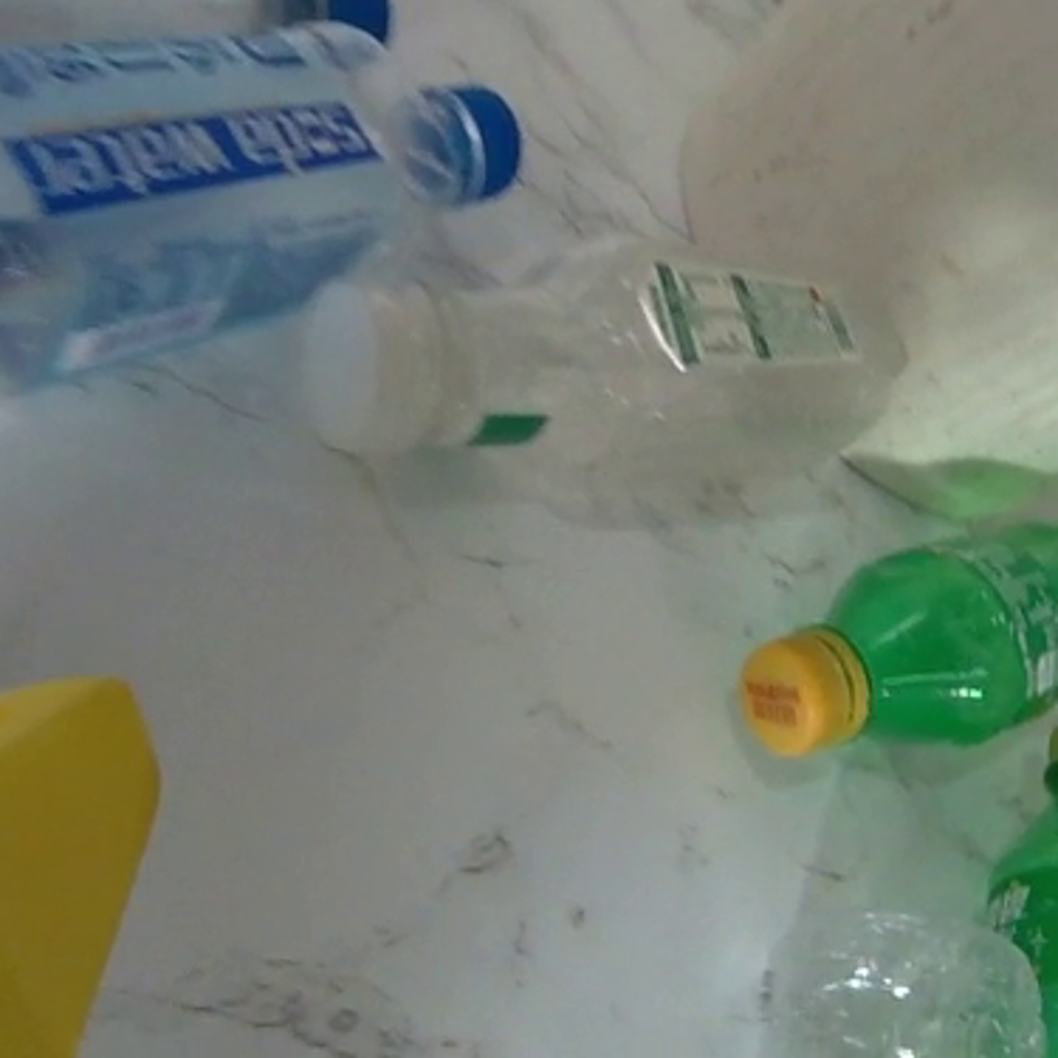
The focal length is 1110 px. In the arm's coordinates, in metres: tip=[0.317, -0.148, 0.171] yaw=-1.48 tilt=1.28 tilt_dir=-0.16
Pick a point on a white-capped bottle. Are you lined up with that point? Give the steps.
White-capped bottle: at (599, 354)
Spot straight below the gripper: (132, 997)
Gap right in the image: about 0.051 m
Gap up in the image: about 0.143 m
Image right, in the arm's axes = (cos(yaw), sin(yaw)) = (cos(-1.48), sin(-1.48)) = (0.091, -0.996)
Image up, in the arm's axes = (-sin(yaw), cos(yaw)) = (0.996, 0.091)
Move = gap right * image right + gap up * image up = 0.051 * (0.091, -0.996) + 0.143 * (0.996, 0.091) = (0.147, -0.038) m
Target = tip + move = (0.317, -0.148) + (0.147, -0.038) = (0.464, -0.186) m
Length of the move = sqrt(0.147^2 + (-0.038)^2) = 0.152 m
Lined up (within 0.02 m)? 0.152 >= 0.02, so no
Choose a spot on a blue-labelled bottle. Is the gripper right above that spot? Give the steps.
Blue-labelled bottle: at (134, 193)
Spot straight below the gripper: (132, 997)
Gap right in the image: about -0.056 m
Gap up in the image: about 0.120 m
Image right, in the arm's axes = (cos(yaw), sin(yaw)) = (cos(-1.48), sin(-1.48)) = (0.091, -0.996)
Image up, in the arm's axes = (-sin(yaw), cos(yaw)) = (0.996, 0.091)
Move = gap right * image right + gap up * image up = -0.056 * (0.091, -0.996) + 0.120 * (0.996, 0.091) = (0.114, 0.067) m
Target = tip + move = (0.317, -0.148) + (0.114, 0.067) = (0.431, -0.081) m
Length of the move = sqrt(0.114^2 + 0.067^2) = 0.132 m
Lined up (within 0.02 m)? 0.132 >= 0.02, so no
